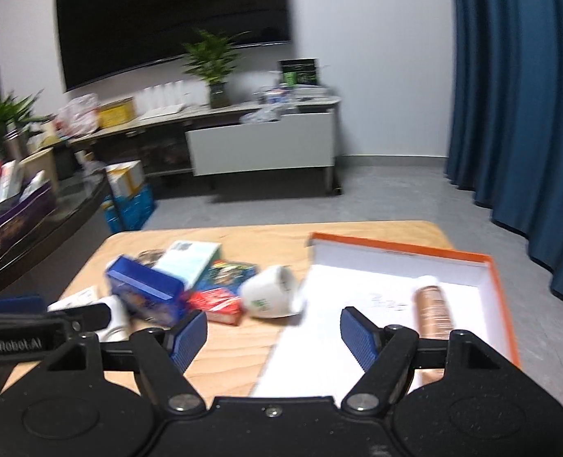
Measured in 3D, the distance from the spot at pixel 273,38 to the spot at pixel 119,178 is 1005 mm.
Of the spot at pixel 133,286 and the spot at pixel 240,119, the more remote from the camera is the spot at pixel 240,119.
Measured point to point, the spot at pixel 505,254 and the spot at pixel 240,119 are 1238 mm apart.
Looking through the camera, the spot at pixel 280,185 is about 1574 mm away.
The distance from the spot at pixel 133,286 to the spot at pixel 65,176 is 625 mm.
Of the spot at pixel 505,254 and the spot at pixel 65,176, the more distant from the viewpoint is the spot at pixel 505,254.
